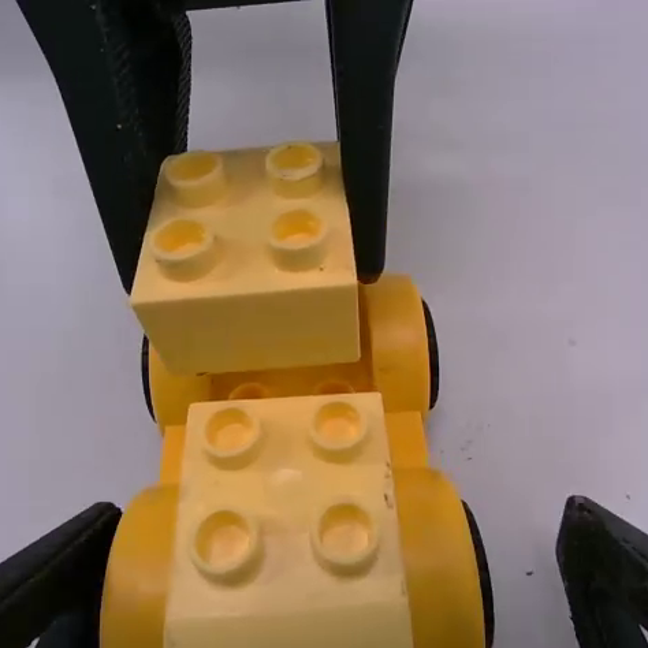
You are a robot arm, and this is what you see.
Compute the lateral displacement of the pale yellow block at (287, 547) from the center of the fingertips.
0.7 centimetres to the left
